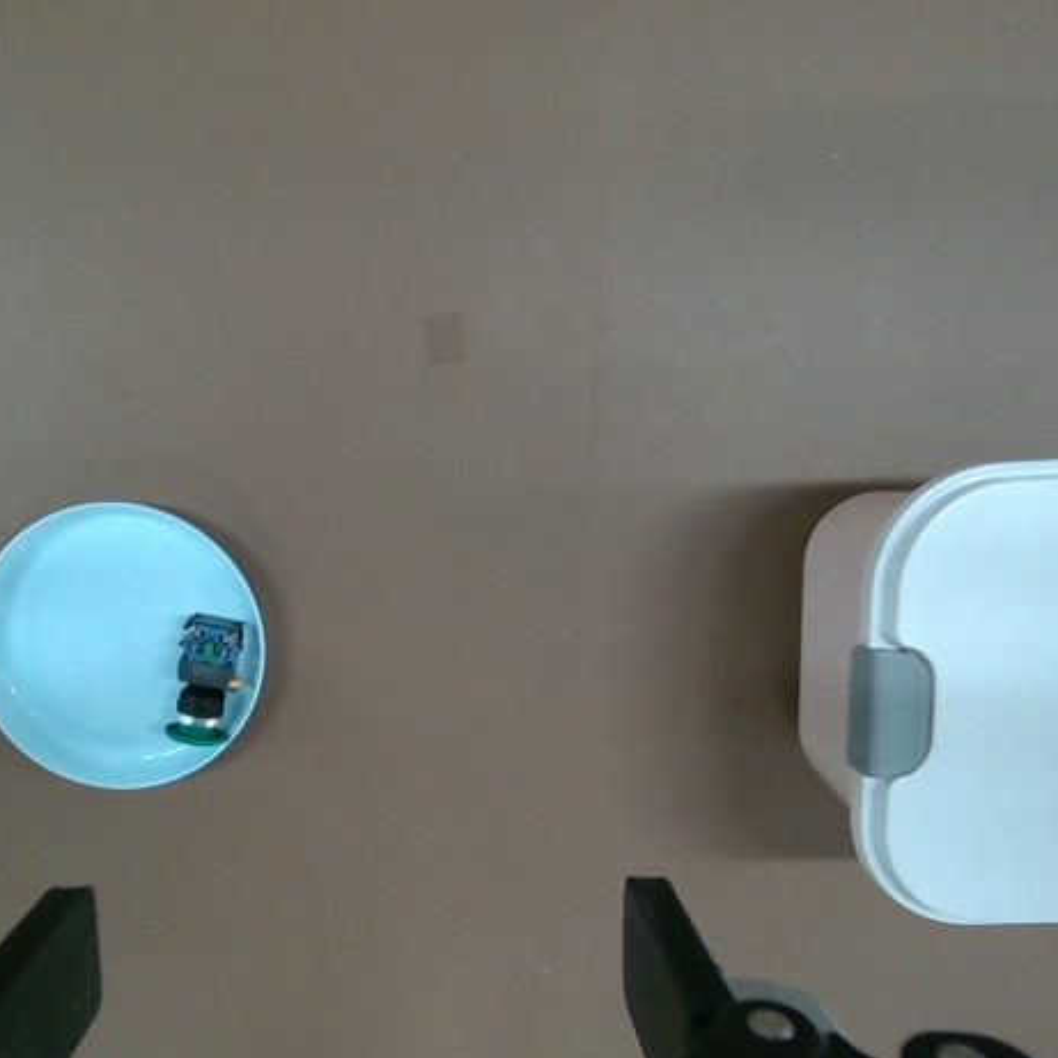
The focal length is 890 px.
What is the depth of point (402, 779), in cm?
59.2
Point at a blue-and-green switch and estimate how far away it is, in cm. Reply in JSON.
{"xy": [212, 675], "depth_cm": 54.7}
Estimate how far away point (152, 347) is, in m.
0.549
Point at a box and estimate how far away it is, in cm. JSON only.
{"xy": [1013, 691], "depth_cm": 42.8}
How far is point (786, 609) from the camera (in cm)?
57.9
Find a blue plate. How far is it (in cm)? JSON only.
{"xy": [60, 666], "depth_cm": 57.4}
